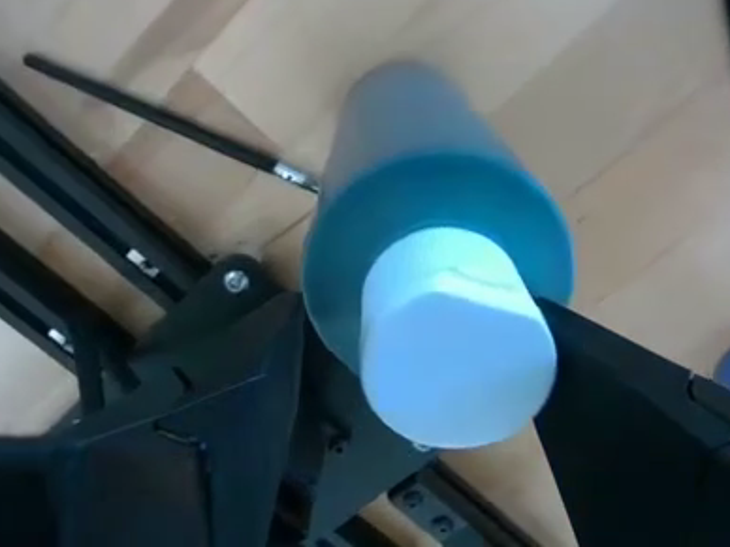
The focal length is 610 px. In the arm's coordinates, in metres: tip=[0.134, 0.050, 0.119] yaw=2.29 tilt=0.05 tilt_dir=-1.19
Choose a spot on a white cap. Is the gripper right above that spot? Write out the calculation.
White cap: pixel (441, 277)
Spot straight below the gripper: (409, 320)
Gap right in the image ~ 0.002 m
Gap up in the image ~ 0.018 m
Image right, in the arm's axes = (cos(yaw), sin(yaw)) = (cos(2.29), sin(2.29)) = (-0.659, 0.752)
Image up, in the arm's axes = (-sin(yaw), cos(yaw)) = (-0.752, -0.659)
Move = gap right * image right + gap up * image up = 0.002 * (-0.659, 0.752) + 0.018 * (-0.752, -0.659) = (-0.015, -0.010) m
New position = tip + move = (0.134, 0.050) + (-0.015, -0.010) = (0.119, 0.040) m
Length of the move = sqrt((-0.015)**2 + (-0.010)**2) = 0.018 m
Lined up (within 0.02 m)? 0.018 < 0.02, so yes
